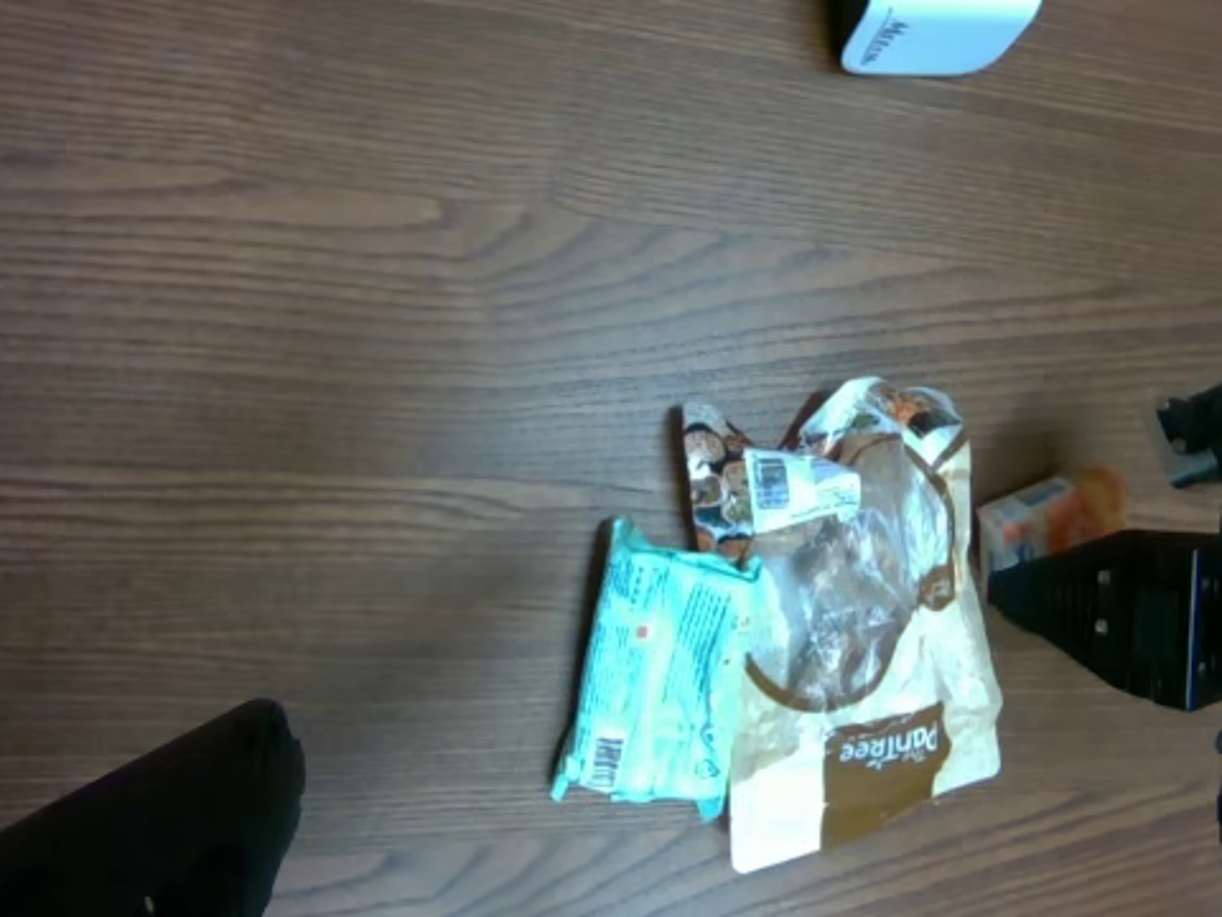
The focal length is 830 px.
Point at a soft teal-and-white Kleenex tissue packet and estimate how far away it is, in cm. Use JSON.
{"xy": [658, 709], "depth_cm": 36.3}
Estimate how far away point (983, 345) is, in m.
0.436
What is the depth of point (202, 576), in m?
0.336
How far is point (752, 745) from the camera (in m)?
0.375
